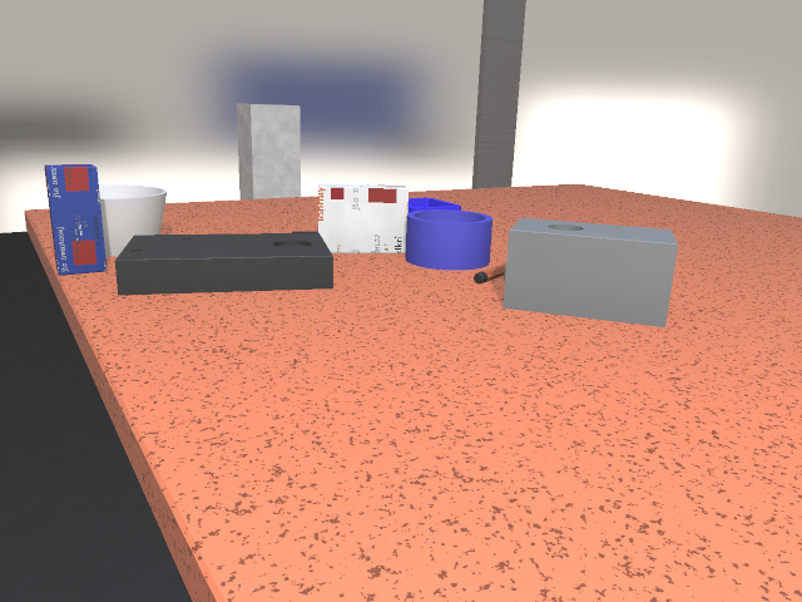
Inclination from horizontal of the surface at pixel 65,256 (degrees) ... 90 degrees
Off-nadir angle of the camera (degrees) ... 73 degrees
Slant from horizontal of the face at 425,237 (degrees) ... 90 degrees
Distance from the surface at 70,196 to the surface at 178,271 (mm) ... 133 millimeters
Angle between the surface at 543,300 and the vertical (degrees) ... 0 degrees
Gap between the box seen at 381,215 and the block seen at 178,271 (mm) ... 40 millimeters
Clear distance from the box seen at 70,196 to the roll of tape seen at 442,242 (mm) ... 296 millimeters
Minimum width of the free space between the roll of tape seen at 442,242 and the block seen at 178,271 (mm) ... 92 millimeters
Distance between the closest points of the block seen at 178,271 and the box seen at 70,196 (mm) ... 23 millimeters
